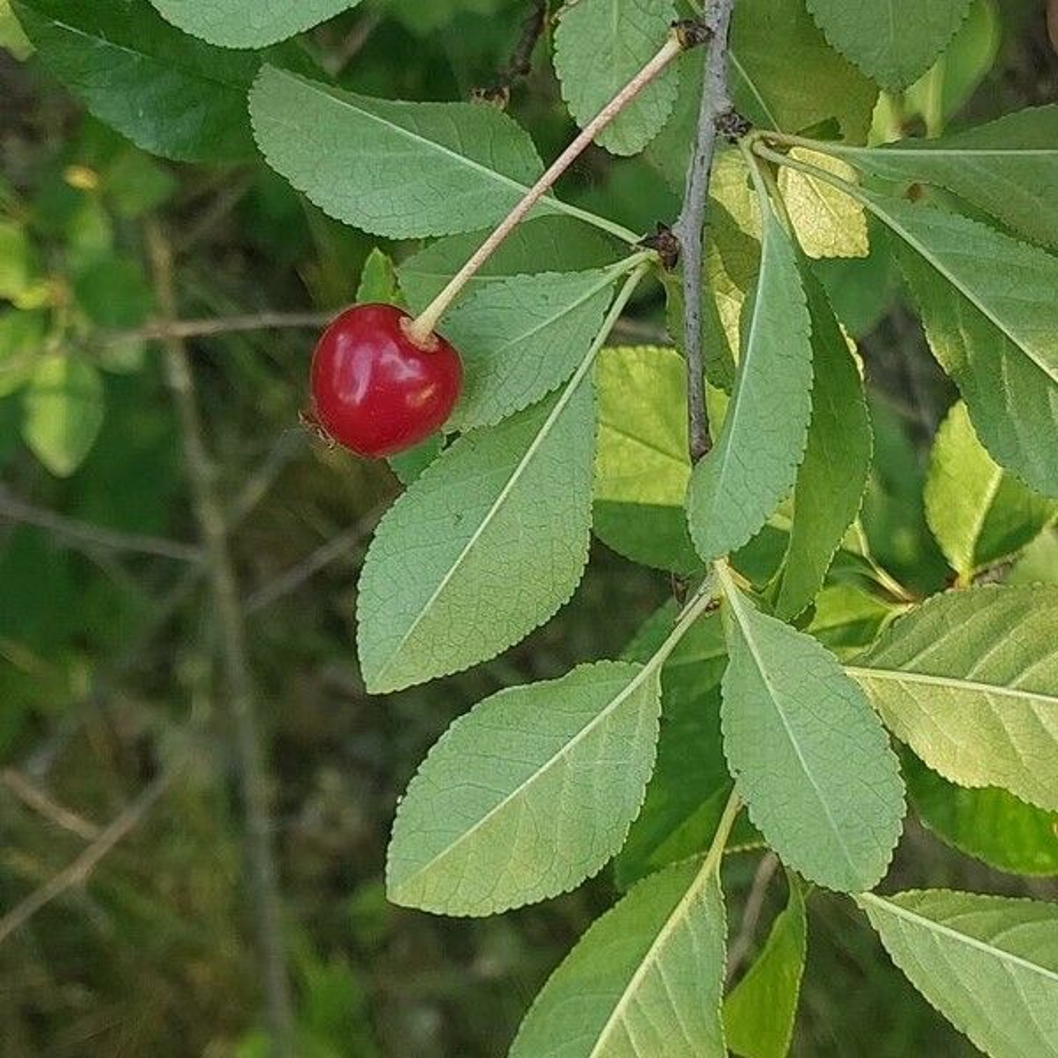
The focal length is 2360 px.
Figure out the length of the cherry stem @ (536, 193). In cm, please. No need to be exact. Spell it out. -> four centimetres
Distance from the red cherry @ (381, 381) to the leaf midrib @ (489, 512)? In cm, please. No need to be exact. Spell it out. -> two centimetres
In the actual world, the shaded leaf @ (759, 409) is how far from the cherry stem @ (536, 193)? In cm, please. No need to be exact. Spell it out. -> three centimetres
